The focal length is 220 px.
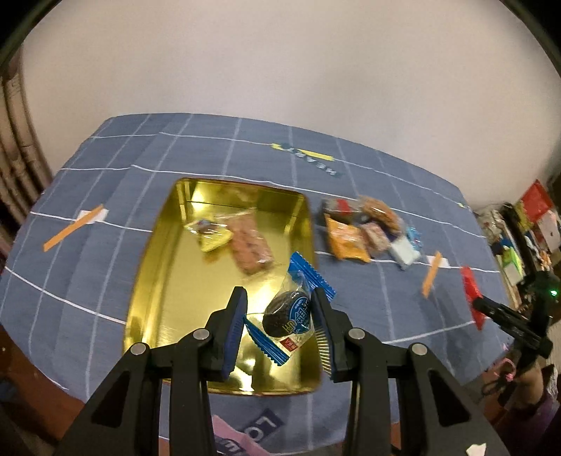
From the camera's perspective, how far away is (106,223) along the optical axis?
235 millimetres

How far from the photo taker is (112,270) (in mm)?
208

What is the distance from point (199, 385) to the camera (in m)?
0.051

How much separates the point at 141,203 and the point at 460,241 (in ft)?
2.227

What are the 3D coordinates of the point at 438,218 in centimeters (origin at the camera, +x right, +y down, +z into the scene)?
(38.9, -5.0, 42.5)

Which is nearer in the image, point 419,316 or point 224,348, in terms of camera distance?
point 224,348

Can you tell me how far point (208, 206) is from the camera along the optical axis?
0.282 metres

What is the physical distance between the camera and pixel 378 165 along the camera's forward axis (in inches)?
19.03

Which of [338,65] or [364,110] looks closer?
[338,65]

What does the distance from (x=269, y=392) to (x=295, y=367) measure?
6.5 cm

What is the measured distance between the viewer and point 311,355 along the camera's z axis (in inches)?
7.16

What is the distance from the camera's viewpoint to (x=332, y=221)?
291 millimetres

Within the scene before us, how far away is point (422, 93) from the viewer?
0.369 metres

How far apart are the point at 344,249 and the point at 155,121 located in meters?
0.508

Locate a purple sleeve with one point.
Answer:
[540,426]

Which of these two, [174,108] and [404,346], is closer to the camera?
[404,346]

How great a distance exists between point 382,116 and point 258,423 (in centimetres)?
64.5

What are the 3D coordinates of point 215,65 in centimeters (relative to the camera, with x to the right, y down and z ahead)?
(-14.4, -38.8, 35.1)
